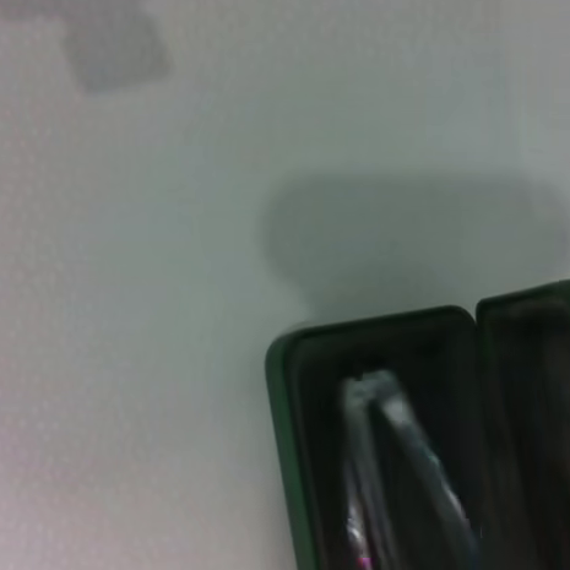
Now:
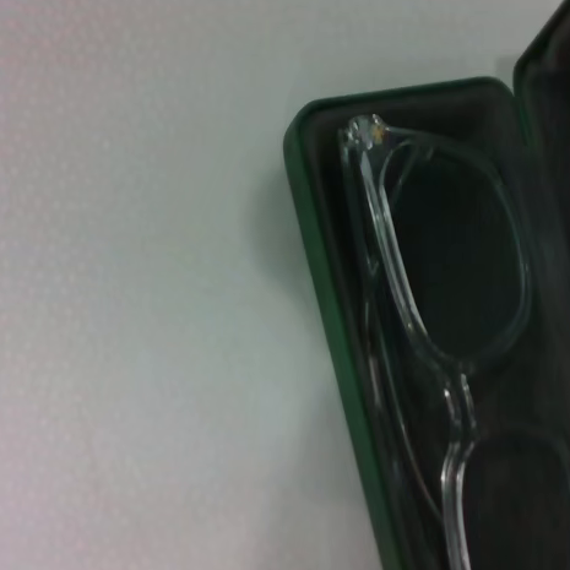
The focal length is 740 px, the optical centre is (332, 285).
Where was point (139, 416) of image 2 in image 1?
out of view
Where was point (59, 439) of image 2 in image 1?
out of view
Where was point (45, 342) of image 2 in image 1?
[29, 558]
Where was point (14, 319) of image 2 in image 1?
[1, 536]
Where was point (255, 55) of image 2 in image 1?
[243, 276]
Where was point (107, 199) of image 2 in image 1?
[96, 418]
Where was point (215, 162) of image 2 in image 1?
[199, 378]
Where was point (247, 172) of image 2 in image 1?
[228, 387]
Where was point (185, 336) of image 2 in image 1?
[159, 549]
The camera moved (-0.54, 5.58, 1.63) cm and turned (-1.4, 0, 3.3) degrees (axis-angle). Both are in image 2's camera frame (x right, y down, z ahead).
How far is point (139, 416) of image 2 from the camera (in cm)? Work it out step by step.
In image 1: out of view, so can't triangulate
Estimated depth ≈ 18.0 cm
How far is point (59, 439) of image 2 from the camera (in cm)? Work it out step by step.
In image 1: out of view, so can't triangulate
Estimated depth ≈ 17.4 cm
